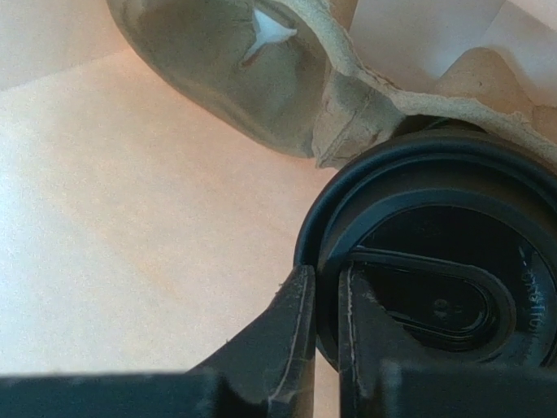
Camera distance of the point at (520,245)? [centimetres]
12.8cm
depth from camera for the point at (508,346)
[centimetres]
13.8cm
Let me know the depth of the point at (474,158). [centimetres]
13.4cm
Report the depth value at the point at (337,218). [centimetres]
14.4cm
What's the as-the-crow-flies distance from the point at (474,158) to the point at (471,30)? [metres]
0.100m
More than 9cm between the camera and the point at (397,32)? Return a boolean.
True
